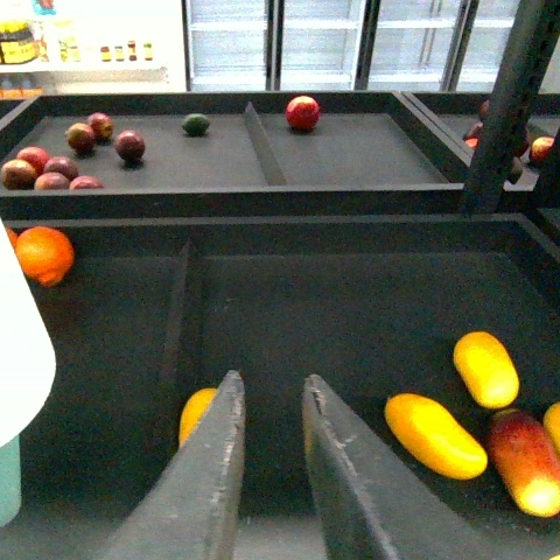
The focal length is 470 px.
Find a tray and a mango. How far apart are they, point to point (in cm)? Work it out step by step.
Tray: pixel (415, 160), depth ≈ 123.7 cm
Mango: pixel (424, 426), depth ≈ 51.1 cm
Difference across the image ≈ 56.3 cm
Depth difference = 123.7 - 51.1 = 72.6 cm
Total distance = √(difference across the image² + depth difference²) = √(56.3² + 72.6²) = 91.9 cm
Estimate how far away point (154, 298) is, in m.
0.771
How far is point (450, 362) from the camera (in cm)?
64.3
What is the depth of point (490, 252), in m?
0.866
